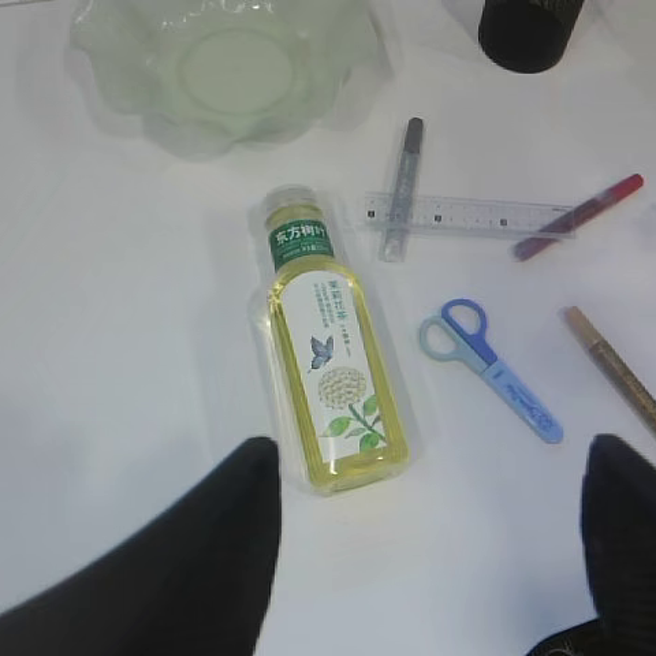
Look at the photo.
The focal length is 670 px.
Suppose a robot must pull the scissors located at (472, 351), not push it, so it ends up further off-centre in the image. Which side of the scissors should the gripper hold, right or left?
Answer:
right
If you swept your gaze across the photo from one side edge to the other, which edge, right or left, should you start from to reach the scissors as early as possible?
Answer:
right
